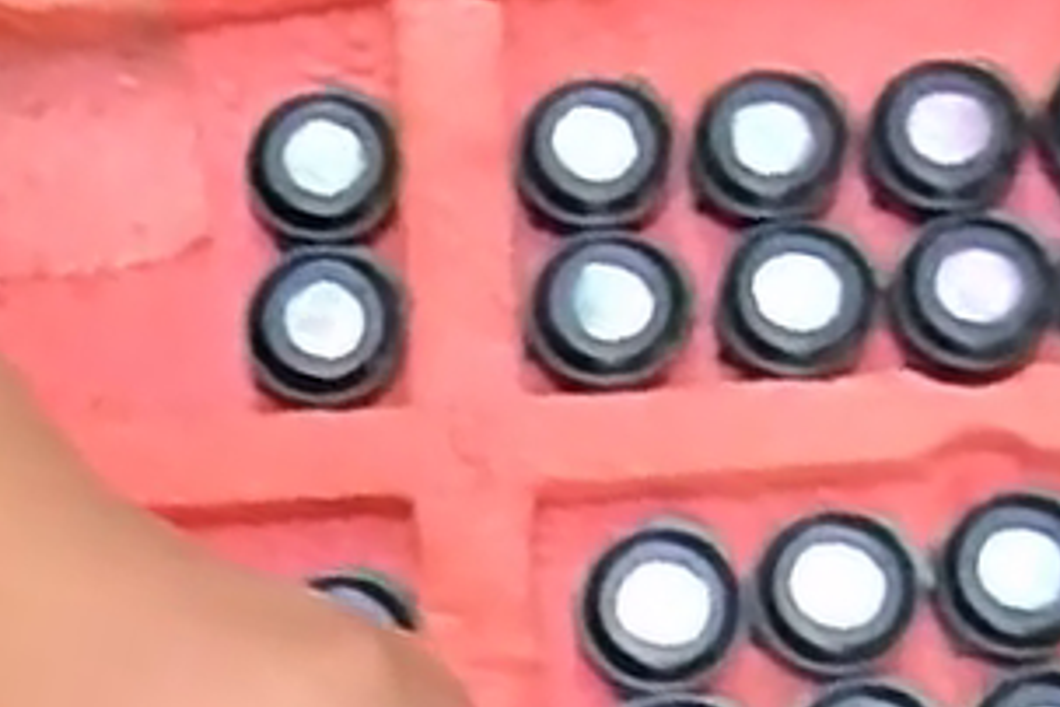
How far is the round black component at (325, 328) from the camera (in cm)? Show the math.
Edges: (325, 248), (325, 408)
True size ≈ 2.9 cm
Size in the image = 408 − 248 = 160 px
Focal length ≈ 2170 px
Distance from the camera = focal length × true size / size in the image = 2170 × 2.9 / 160 = 39.3 cm
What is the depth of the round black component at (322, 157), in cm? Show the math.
Edges: (323, 89), (322, 243)
True size ≈ 2.9 cm
Size in the image = √((323 − 322)² + (243 − 89)²) = 154 px
Distance from the camera = focal length × true size / size in the image = 2170 × 2.9 / 154 = 40.9 cm
